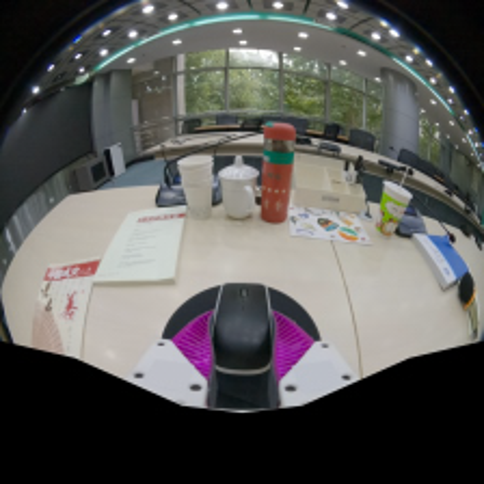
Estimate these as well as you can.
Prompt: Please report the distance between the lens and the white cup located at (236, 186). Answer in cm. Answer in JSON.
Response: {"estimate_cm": 38.5}

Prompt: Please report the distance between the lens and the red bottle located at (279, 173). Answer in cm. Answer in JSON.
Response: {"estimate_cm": 36.5}

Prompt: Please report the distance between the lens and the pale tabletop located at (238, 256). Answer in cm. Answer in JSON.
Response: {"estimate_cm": 35.0}

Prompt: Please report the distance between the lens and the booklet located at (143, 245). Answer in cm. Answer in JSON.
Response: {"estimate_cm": 35.8}

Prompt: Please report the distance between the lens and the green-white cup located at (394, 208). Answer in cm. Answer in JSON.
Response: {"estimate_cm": 33.7}

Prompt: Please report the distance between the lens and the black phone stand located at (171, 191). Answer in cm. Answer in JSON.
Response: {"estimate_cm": 52.2}

